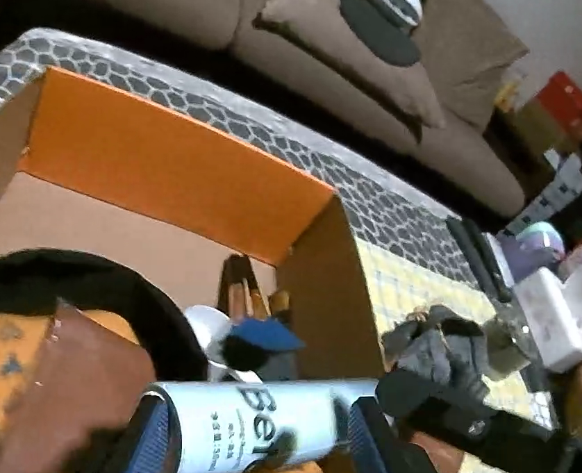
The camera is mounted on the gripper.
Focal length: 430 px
I want to know how far the orange box located at x=180, y=169 is from the camera. Answer in a sentence.
Answer:
In this image, the depth of the orange box located at x=180, y=169 is roughly 0.303 m.
Is the distance from the camera to the spot at x=401, y=383 greater than the distance to the spot at x=277, y=102? (yes/no)
Answer:
No.
From this vantage point, how far off is the spot at x=328, y=3? Answer in a sentence.
Answer:
Seen from the camera, the spot at x=328, y=3 lies at a depth of 0.962 m.
What's the distance between the orange box located at x=180, y=169 and the spot at x=14, y=147? Answer in a sentence.
Answer:
From the orange box located at x=180, y=169 to the spot at x=14, y=147 it is 0.121 m.
What's the camera depth reading for the spot at x=14, y=147? Answer in a sentence.
Answer:
Judging by eye, the spot at x=14, y=147 is 0.242 m from the camera.
I wonder if the spot at x=292, y=207 is further away from the camera than the spot at x=464, y=105. (yes/no)
Answer:
No.
Camera distance of the spot at x=501, y=88? Answer in a sentence.
Answer:
The spot at x=501, y=88 is at a depth of 1.879 m.
